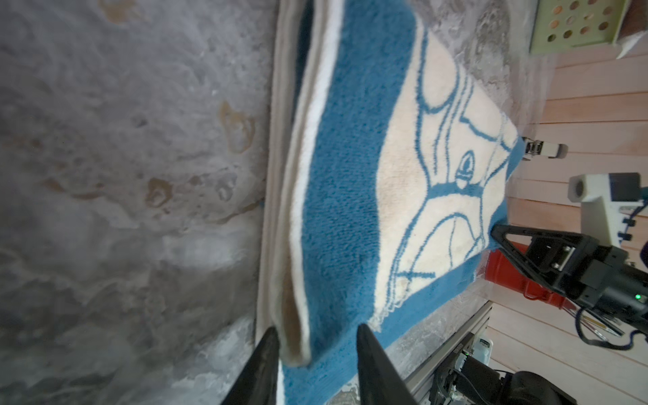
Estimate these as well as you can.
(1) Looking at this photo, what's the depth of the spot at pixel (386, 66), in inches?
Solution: 3.5 inches
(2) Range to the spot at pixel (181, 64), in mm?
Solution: 69 millimeters
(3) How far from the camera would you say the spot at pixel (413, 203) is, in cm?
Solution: 13.6 centimeters
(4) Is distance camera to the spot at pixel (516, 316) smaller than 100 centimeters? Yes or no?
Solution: yes
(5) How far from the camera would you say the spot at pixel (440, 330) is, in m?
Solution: 0.330 meters
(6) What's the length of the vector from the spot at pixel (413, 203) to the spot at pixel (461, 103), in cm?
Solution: 6.9 centimeters
